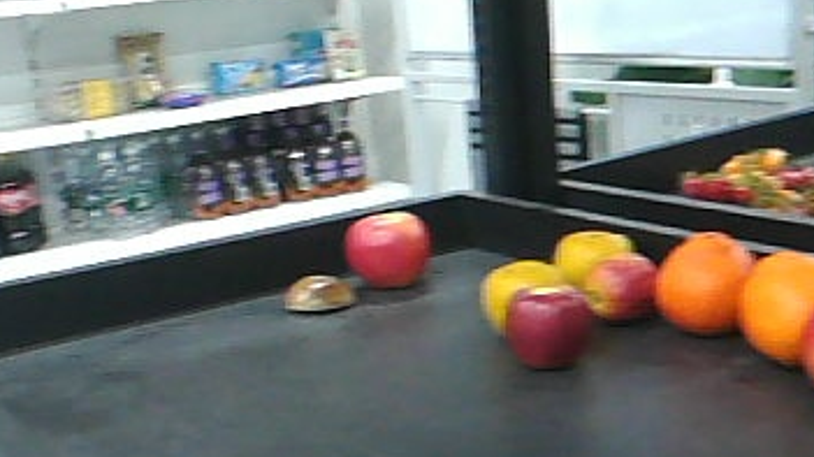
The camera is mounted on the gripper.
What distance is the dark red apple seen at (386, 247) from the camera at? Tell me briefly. Close to 4.2 ft.
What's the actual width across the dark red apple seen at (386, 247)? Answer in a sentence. It's about 0.3 ft across.
